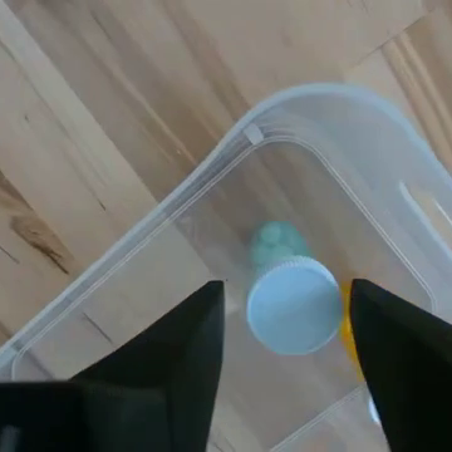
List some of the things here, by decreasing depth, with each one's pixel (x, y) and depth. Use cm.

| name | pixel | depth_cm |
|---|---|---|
| green plastic object | [274, 241] | 16.7 |
| white round bottle cap | [295, 305] | 10.7 |

